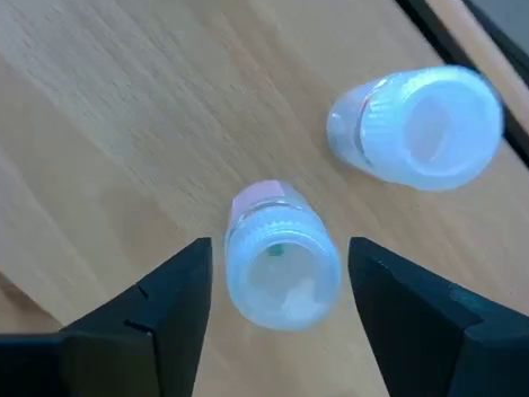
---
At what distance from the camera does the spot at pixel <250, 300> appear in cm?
That's 10.2 cm.

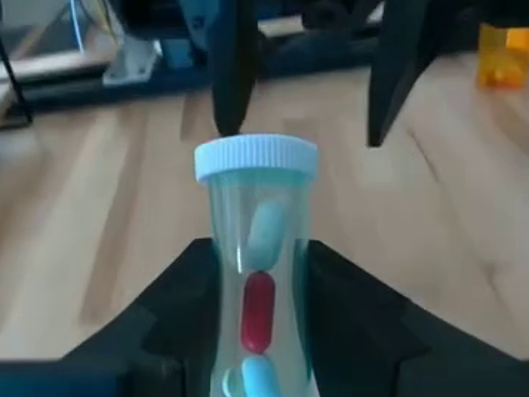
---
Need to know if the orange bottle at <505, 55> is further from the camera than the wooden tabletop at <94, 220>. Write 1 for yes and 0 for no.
1

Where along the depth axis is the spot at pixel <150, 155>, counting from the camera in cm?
The spot at pixel <150, 155> sits about 38.4 cm away.

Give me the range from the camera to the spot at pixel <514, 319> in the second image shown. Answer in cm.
Close to 23.7 cm.

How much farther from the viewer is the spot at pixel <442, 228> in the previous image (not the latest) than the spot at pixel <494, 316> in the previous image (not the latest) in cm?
Close to 10.2 cm.

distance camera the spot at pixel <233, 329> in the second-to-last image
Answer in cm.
16.9 cm or so.

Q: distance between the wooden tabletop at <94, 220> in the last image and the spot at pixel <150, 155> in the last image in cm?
8.1 cm or so.

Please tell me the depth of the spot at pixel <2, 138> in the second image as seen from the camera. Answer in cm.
Approximately 43.9 cm.

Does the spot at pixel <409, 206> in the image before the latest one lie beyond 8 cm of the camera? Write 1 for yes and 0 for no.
1

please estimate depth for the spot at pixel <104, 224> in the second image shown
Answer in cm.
Around 32.0 cm.

